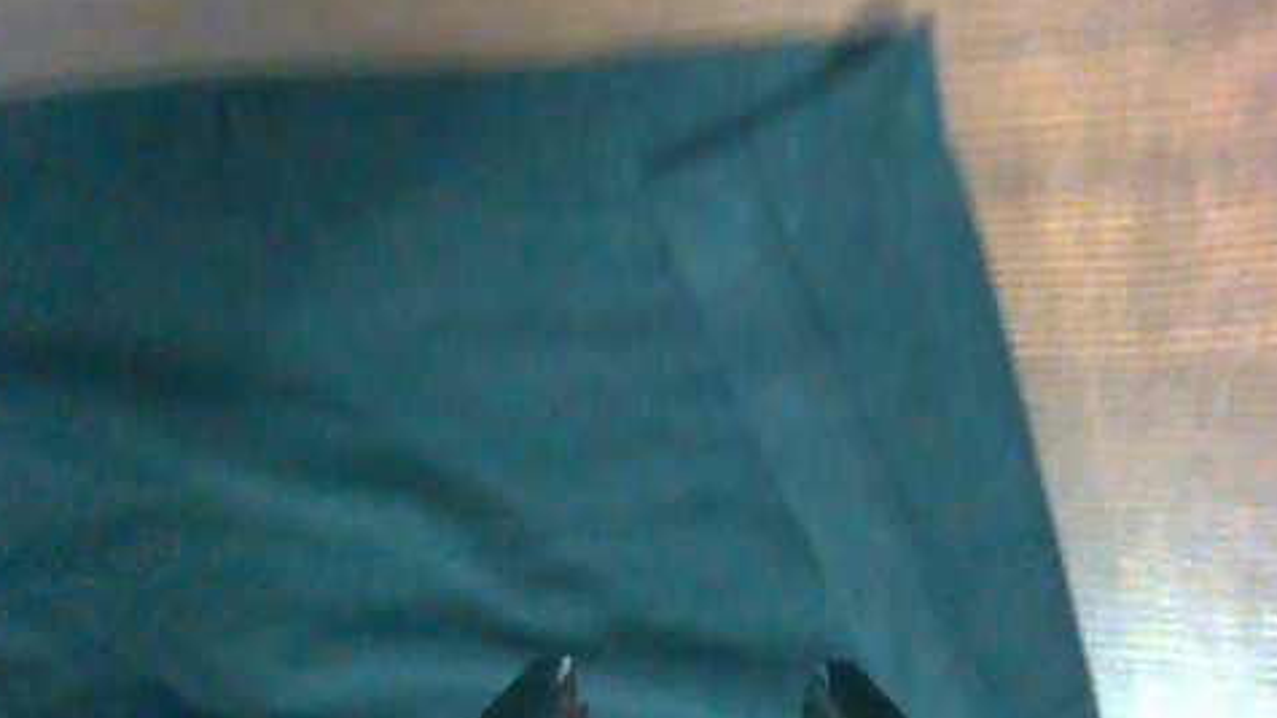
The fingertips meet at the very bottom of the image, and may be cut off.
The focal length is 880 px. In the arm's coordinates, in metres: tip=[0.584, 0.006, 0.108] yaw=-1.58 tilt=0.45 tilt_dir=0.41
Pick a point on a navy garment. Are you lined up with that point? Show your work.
Navy garment: pixel (383, 383)
Going straight down, the gripper lands at: (784, 521)
Error right in the picture: about -0.104 m
Error up in the picture: about 0.032 m
Picture right, in the arm's axes = (cos(yaw), sin(yaw)) = (cos(-1.58), sin(-1.58)) = (-0.009, -1.000)
Picture up, in the arm's axes = (-sin(yaw), cos(yaw)) = (1.000, -0.009)
Move = error right * picture right + error up * picture up = -0.104 * (-0.009, -1.000) + 0.032 * (1.000, -0.009) = (0.033, 0.104) m
Goal = tip + move = (0.584, 0.006) + (0.033, 0.104) = (0.617, 0.110) m
Distance to move = sqrt(0.033^2 + 0.104^2) = 0.109 m
Lined up (within 0.02 m)? 0.109 >= 0.02, so no
